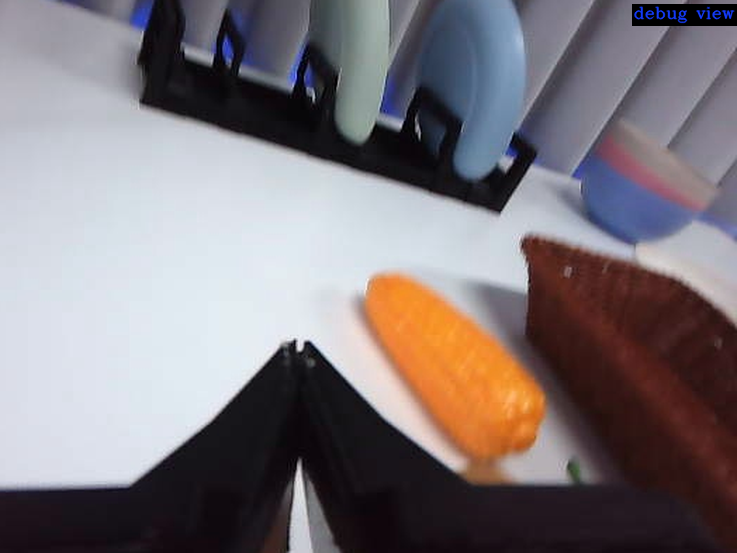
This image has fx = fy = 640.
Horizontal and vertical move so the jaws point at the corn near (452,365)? To face the corn near (452,365) head-on, the hand should translate 82 millimeters right and 112 millimeters down.
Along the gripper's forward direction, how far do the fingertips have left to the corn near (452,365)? The along-axis distance from the fingertips to the corn near (452,365) works out to 178 millimeters.
